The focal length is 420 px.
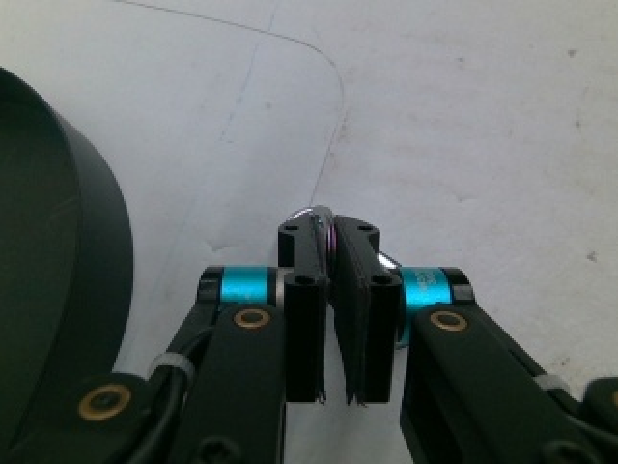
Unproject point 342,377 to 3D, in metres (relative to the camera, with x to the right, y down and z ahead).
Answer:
(0.009, 0.040, 0.115)

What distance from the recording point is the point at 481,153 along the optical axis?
133mm

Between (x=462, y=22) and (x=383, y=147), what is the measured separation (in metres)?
0.057

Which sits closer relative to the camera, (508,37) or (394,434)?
(394,434)

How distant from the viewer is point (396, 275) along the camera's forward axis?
79 millimetres

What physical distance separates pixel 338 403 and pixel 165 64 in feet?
0.425

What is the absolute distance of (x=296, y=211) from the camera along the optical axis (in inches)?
5.13

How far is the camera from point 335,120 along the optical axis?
14.0 cm

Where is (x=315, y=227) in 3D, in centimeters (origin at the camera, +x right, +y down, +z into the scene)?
(0.1, -0.1, 10.2)

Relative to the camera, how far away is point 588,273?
0.395ft

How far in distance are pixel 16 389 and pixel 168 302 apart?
0.052 meters

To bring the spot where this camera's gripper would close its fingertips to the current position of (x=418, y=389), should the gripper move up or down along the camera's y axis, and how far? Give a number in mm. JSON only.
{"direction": "down", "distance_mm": 19}

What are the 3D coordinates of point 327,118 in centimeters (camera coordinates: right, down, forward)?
(0.6, -3.8, 14.0)

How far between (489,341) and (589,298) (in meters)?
0.072

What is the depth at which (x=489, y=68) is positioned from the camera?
0.467 ft

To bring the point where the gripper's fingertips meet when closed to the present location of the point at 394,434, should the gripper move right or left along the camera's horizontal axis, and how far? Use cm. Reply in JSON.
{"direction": "right", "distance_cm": 1.9}

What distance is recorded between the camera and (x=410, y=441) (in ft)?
0.238

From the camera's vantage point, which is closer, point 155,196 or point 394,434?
point 394,434

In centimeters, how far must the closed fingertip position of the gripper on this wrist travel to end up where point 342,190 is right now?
2.8

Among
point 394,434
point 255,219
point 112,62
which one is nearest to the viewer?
point 394,434

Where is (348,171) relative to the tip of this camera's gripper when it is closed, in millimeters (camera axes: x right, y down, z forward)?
(9, -26, 21)

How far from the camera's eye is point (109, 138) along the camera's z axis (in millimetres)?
142

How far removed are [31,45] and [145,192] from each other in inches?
3.38

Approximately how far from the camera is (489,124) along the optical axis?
0.136 m

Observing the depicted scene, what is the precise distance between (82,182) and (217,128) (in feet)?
0.164

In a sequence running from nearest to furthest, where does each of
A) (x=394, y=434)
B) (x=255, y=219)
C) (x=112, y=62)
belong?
1. (x=394, y=434)
2. (x=255, y=219)
3. (x=112, y=62)
